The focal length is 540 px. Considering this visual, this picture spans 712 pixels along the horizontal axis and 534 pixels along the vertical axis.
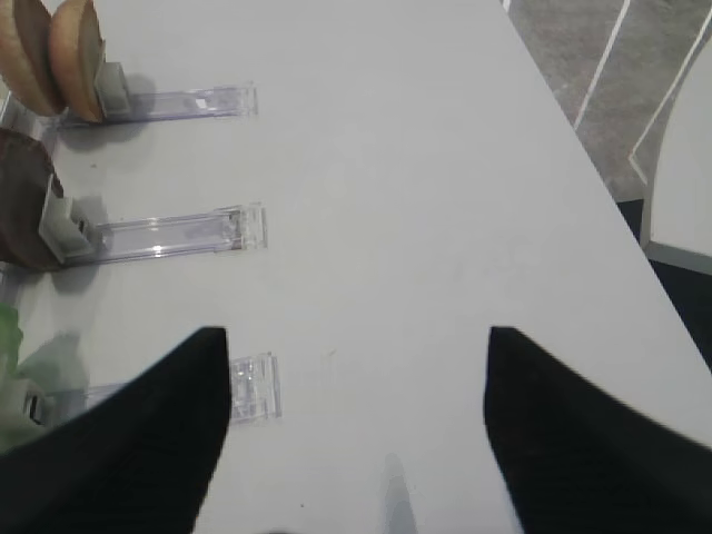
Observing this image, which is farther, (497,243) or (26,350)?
(497,243)

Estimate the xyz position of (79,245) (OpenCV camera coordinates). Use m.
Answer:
(-0.191, -0.003, 0.373)

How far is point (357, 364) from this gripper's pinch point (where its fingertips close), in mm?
221

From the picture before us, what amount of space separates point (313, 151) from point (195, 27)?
218 mm

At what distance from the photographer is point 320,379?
33.2cm

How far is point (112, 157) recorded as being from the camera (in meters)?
0.445

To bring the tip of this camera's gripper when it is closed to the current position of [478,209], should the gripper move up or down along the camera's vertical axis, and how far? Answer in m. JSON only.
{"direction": "up", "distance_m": 0.056}

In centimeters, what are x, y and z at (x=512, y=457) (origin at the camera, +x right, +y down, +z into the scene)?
(3.0, 4.0, 10.6)

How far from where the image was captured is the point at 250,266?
0.383 metres

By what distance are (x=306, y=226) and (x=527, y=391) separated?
0.317 metres

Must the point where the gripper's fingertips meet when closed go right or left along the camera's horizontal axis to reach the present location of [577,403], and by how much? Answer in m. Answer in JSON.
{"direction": "right", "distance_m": 0.035}

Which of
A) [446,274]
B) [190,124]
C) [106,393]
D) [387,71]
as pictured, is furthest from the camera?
[387,71]

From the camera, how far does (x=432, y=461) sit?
305 mm

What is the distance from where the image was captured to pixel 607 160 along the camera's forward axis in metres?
1.431

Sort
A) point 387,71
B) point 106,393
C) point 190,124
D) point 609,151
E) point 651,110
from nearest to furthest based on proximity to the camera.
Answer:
point 106,393 < point 190,124 < point 387,71 < point 609,151 < point 651,110

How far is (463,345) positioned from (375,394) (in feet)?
0.214

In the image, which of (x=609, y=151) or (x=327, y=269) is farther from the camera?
(x=609, y=151)

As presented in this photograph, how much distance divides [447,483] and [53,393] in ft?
0.775

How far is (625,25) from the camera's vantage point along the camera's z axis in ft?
5.990

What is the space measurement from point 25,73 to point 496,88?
1.247ft

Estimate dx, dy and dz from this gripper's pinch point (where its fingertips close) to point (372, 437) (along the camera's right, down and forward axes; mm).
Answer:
(8, 82, 190)

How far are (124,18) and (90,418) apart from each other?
0.583 metres

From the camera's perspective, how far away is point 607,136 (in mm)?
1492

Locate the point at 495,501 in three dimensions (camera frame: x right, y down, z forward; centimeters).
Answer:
(7.3, 13.4, 29.3)

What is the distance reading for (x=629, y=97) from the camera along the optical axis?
1.598 m

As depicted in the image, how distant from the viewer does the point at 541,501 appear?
0.302ft

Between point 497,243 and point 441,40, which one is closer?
point 497,243
